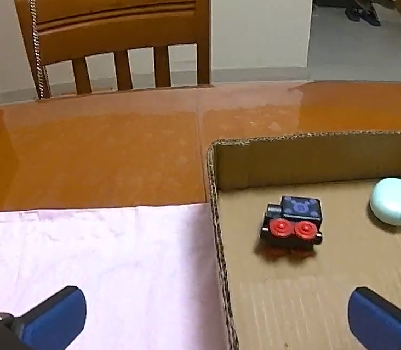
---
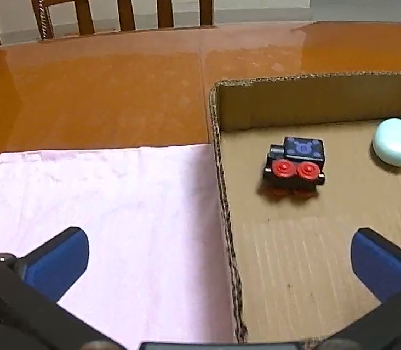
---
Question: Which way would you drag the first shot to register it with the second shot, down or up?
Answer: up

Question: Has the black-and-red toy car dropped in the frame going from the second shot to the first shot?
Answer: yes

